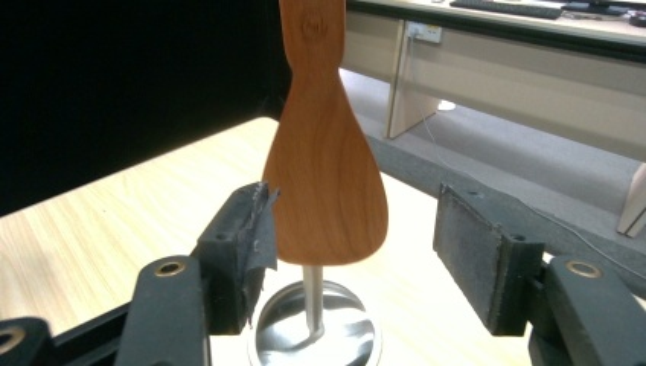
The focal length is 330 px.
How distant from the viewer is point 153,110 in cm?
74.1

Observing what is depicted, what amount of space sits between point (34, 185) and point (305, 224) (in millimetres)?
685

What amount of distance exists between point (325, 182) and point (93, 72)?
65.5 centimetres

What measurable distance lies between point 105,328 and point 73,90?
72.9 cm

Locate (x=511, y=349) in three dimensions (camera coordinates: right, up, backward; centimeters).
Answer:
(20.5, -18.2, -35.7)

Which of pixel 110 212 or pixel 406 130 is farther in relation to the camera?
pixel 406 130

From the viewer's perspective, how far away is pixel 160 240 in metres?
0.470

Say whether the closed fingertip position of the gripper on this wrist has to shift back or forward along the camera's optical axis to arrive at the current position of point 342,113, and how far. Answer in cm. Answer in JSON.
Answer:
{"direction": "forward", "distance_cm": 6.6}

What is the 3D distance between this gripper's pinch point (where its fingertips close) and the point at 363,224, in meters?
0.097

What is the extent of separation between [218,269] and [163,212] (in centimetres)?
49.5

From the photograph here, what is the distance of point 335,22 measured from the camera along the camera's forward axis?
15.9cm

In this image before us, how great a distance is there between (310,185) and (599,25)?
160.9 cm

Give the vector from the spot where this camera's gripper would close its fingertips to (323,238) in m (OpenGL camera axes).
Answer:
(-0.008, -0.029, -0.099)

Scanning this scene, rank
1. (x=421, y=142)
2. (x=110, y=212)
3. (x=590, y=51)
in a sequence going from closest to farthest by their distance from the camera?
(x=110, y=212) < (x=590, y=51) < (x=421, y=142)

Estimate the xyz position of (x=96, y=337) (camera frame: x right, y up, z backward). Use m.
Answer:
(-0.043, -0.029, -0.062)

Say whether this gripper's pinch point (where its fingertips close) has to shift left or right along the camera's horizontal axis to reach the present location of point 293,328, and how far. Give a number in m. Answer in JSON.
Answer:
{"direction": "left", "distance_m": 0.041}

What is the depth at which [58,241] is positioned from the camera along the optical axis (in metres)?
0.462

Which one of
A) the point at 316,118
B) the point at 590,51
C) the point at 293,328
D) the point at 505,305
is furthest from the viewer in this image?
the point at 590,51

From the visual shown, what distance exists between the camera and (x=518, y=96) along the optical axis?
1.515 metres

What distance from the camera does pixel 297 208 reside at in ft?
0.663

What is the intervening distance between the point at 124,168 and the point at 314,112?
706 mm

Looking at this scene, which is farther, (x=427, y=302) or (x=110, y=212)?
(x=110, y=212)

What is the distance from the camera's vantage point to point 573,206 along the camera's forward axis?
65.60 inches

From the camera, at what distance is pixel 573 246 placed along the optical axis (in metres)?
1.454

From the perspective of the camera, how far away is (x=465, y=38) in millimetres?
1539

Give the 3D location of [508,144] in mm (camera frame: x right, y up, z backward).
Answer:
(1199, 249, -2129)

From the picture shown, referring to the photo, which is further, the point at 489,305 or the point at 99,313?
the point at 99,313
